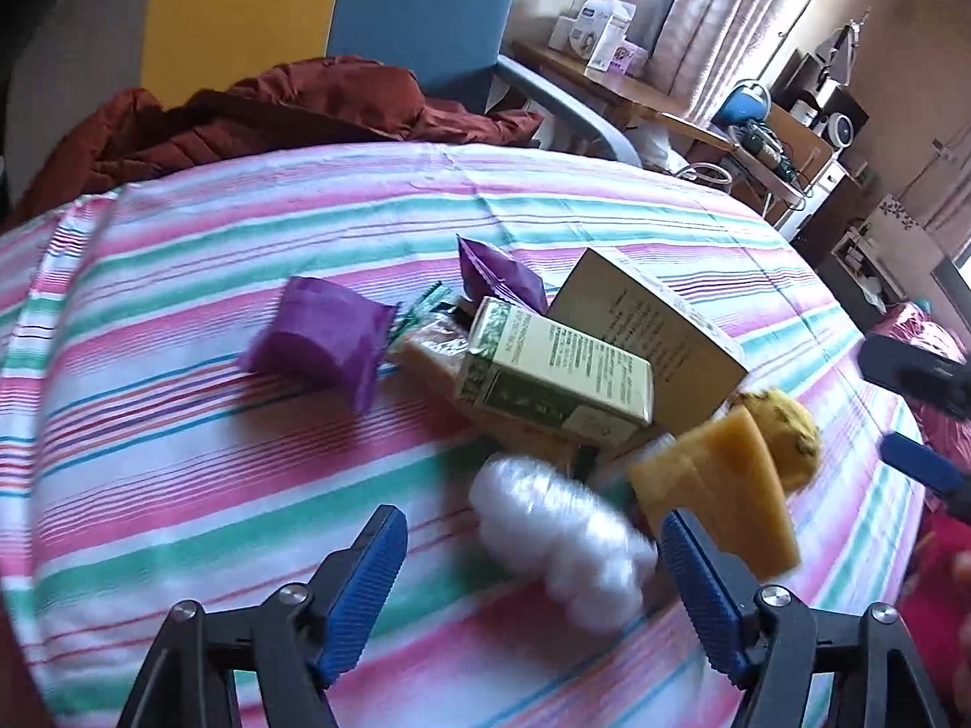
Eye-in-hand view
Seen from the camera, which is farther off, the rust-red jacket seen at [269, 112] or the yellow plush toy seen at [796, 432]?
the rust-red jacket
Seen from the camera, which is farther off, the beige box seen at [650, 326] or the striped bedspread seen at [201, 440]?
the beige box
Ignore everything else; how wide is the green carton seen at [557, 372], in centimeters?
approx. 4.1 cm
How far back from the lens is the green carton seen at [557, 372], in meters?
approx. 0.148 m
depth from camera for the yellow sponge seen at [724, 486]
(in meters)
approx. 0.144 m
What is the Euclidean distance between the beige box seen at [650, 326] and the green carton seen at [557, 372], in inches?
approx. 2.5 in
